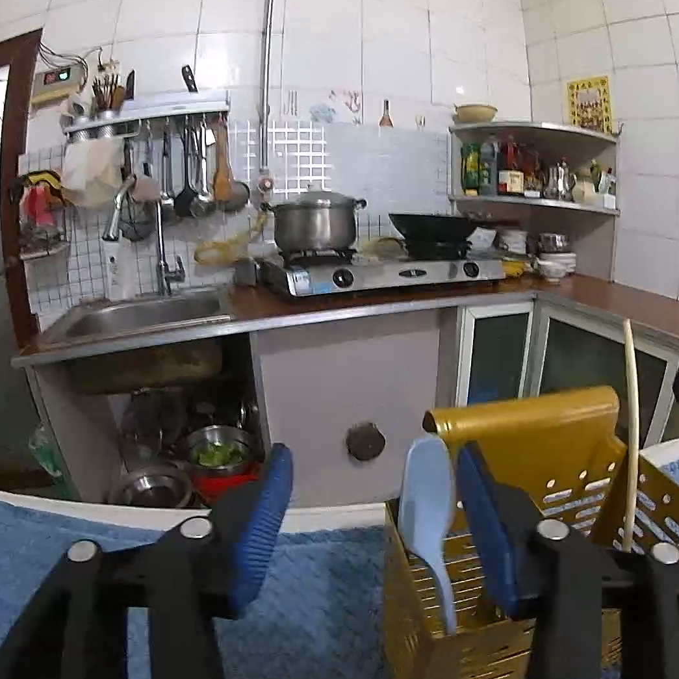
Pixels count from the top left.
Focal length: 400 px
1. In a depth map where nearer surfaces are rendered brighter, which of the light blue spoon at (429, 515) or the wok at (432, 226) would appear brighter?
Options: the light blue spoon | the wok
the light blue spoon
2. Would the wok at (432, 226) need a longer hook than the light blue spoon at (429, 515) to pull it in to the camera?
Options: yes | no
yes
3. To centre the yellow slotted utensil holder at (470, 670) in a zoomed-in view, which direction should the view window pan, left or right?
Options: right | left
right
